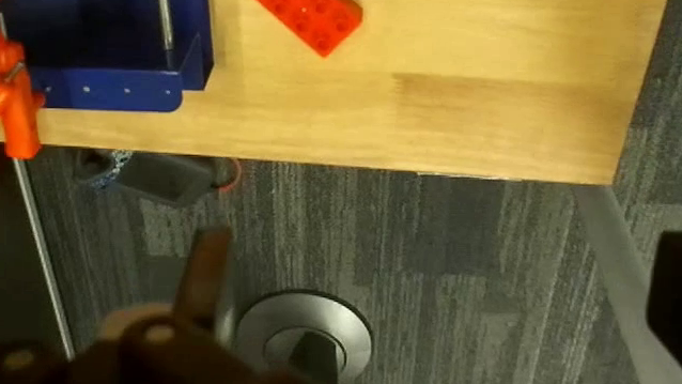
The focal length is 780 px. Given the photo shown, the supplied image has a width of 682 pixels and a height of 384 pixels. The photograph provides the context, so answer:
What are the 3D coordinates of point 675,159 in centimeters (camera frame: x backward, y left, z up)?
(-154.5, -64.0, 6.3)

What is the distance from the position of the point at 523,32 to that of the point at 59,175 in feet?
4.538

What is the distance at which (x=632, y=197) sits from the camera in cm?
159.8

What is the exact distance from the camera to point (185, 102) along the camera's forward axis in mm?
498

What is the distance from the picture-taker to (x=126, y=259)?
179.3cm

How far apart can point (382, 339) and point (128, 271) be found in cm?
63.5

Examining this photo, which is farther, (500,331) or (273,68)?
(500,331)

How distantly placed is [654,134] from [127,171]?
40.73 inches

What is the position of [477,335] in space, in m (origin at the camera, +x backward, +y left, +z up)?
(-1.918, -0.324, -0.342)

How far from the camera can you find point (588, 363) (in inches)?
76.63

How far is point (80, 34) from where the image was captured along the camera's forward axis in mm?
425

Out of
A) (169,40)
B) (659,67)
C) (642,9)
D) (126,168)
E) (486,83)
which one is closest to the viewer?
(169,40)

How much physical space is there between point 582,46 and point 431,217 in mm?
1243

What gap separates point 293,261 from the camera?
1.812 metres

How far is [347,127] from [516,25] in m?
0.121

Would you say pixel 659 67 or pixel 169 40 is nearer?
pixel 169 40

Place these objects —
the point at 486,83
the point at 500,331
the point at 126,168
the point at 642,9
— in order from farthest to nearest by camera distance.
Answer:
the point at 500,331 > the point at 126,168 > the point at 486,83 > the point at 642,9

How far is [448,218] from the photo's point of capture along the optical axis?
66.46 inches

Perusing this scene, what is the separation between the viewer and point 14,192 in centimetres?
152.1

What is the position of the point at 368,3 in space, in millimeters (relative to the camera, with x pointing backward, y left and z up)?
(-449, -15, 109)

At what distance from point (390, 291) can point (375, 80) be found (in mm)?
1403

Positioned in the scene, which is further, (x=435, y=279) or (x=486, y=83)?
(x=435, y=279)

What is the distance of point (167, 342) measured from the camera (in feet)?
0.368
